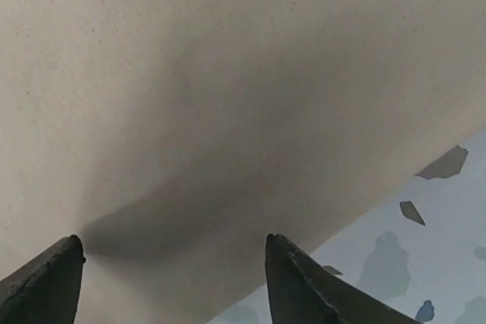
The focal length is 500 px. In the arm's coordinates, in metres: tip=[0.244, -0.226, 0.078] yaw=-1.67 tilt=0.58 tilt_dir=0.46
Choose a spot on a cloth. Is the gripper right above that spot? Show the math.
Cloth: at (168, 44)
Going straight down, the gripper lands at: (186, 228)
Error right in the picture ≈ -0.003 m
Error up in the picture ≈ 0.057 m
Picture right, in the arm's axes = (cos(yaw), sin(yaw)) = (cos(-1.67), sin(-1.67)) = (-0.099, -0.995)
Picture up, in the arm's axes = (-sin(yaw), cos(yaw)) = (0.995, -0.099)
Move = error right × picture right + error up × picture up = -0.003 × (-0.099, -0.995) + 0.057 × (0.995, -0.099) = (0.057, -0.003) m
Goal = tip + move = (0.244, -0.226) + (0.057, -0.003) = (0.301, -0.229) m
Length of the move = √(0.057² + (-0.003)²) = 0.057 m
Lined up (within 0.02 m)? 0.057 ≥ 0.02, so no
